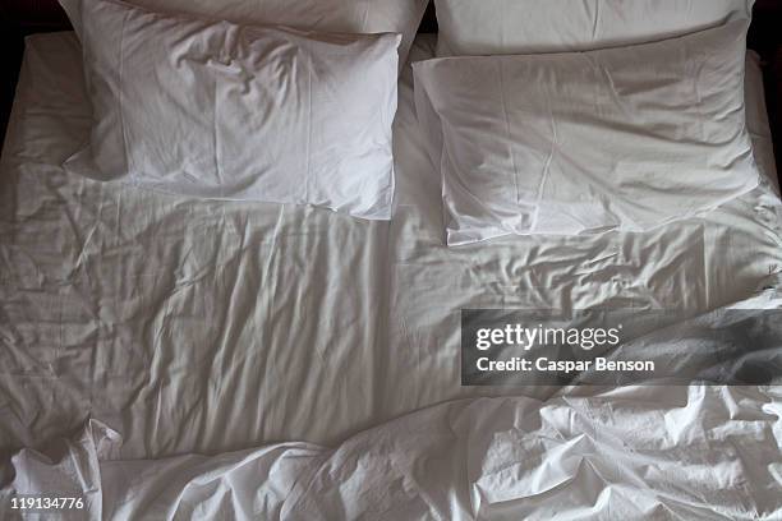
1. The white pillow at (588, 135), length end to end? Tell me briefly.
At full length, the white pillow at (588, 135) measures close to 0.67 meters.
